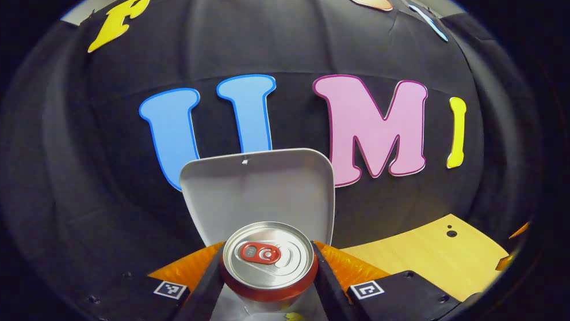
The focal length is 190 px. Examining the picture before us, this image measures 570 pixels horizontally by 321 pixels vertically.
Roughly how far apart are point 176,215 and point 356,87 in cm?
62.8

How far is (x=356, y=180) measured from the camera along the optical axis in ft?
1.528

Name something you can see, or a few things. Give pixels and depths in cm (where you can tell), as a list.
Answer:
- red pop can (268, 253): 10.3 cm
- small yellowish scrap (295, 317)

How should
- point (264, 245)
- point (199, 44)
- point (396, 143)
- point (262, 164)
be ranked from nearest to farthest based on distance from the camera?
point (264, 245) < point (262, 164) < point (199, 44) < point (396, 143)

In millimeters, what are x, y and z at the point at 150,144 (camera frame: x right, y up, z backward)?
(-334, 49, -372)

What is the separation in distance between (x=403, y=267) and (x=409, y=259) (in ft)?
0.170

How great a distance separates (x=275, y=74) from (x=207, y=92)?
16.3 cm

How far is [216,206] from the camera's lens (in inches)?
8.35

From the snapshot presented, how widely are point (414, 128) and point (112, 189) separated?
941 millimetres

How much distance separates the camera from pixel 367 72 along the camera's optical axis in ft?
1.303

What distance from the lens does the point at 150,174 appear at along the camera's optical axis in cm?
39.5

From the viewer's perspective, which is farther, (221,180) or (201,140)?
(201,140)

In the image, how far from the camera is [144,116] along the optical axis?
34.4cm

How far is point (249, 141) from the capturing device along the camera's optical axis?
0.414m

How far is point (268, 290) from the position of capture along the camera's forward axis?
84mm

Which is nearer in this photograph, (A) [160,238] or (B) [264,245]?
(B) [264,245]

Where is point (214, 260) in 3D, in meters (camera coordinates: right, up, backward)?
(-0.045, -0.075, -0.098)

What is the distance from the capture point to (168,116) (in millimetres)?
359
